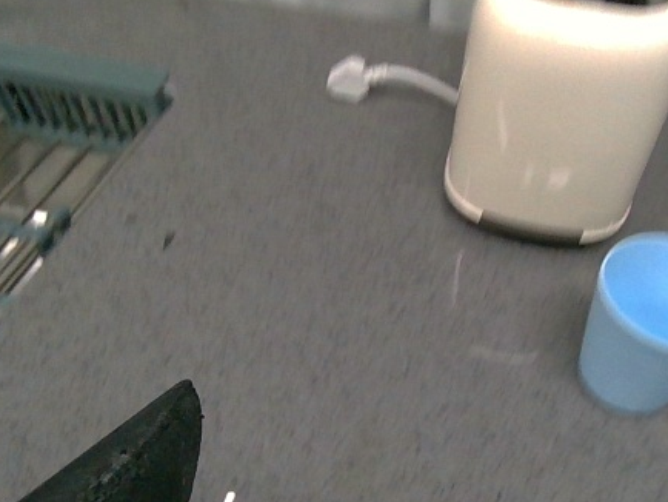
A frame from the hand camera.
How far is the surface at x=174, y=450 from the surface at x=74, y=442? Tell me briefly. It's about 29.0 cm.
Work out how far the surface at x=165, y=37 is from the surface at x=353, y=60. Tell me briefly. The distance is about 21.5 cm.
How far does the camera sit from the surface at x=165, y=37? Tell me briefly. Roughly 65.4 cm from the viewpoint.
Find the depth of the surface at x=174, y=450. Tell me briefly. About 9.0 cm from the camera.
Depth order question: does the surface at x=353, y=60 come after the surface at x=556, y=493 going away from the camera? yes
